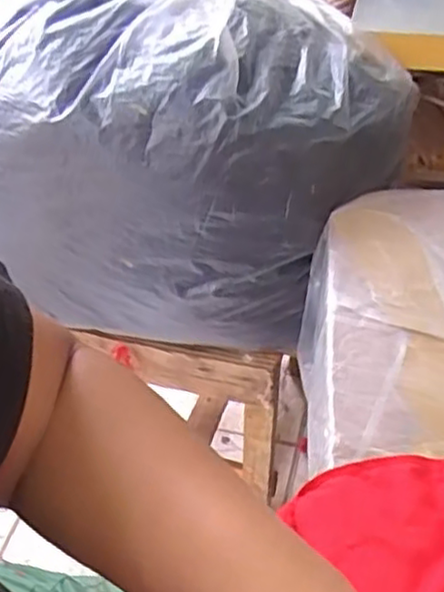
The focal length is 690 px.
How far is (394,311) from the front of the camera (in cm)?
54.9

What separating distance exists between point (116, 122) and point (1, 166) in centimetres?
14.4

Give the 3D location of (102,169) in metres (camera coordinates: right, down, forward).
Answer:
(-0.114, -0.120, 0.664)

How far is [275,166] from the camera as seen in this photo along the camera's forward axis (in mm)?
653

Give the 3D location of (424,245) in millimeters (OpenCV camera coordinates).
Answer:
(179, -44, 625)

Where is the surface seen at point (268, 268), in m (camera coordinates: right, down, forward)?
(0.047, -0.028, 0.709)

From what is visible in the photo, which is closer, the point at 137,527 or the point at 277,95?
the point at 137,527

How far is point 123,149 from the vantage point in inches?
25.59

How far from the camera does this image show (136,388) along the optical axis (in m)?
0.325

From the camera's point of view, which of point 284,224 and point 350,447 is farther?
point 284,224

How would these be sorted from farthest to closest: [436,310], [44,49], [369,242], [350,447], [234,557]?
[44,49], [369,242], [436,310], [350,447], [234,557]

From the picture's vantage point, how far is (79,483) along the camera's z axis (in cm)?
28.7

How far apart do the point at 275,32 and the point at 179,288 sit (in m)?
0.269

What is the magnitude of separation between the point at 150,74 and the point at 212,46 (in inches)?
2.47

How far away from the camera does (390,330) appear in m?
0.533

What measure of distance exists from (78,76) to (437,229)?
37.1 cm

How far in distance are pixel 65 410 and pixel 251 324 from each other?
462mm

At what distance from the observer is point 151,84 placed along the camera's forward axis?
652mm

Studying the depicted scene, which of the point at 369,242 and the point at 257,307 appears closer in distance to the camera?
the point at 369,242

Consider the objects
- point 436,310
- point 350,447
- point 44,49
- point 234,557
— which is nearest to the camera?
point 234,557

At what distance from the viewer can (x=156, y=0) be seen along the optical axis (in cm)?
74.5

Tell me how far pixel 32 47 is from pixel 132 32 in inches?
3.93

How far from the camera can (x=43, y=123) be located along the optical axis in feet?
2.196
